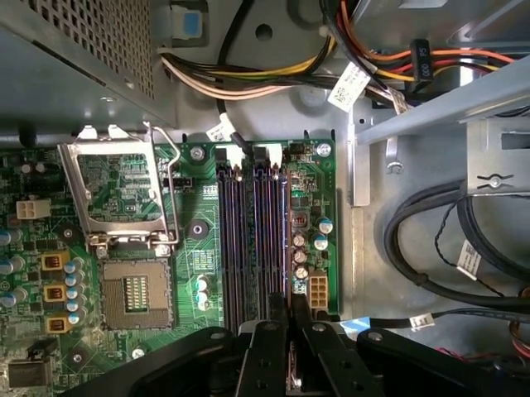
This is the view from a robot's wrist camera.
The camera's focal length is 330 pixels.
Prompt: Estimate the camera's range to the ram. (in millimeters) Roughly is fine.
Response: 181

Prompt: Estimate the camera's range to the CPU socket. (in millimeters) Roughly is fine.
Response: 189

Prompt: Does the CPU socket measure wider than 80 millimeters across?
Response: No.

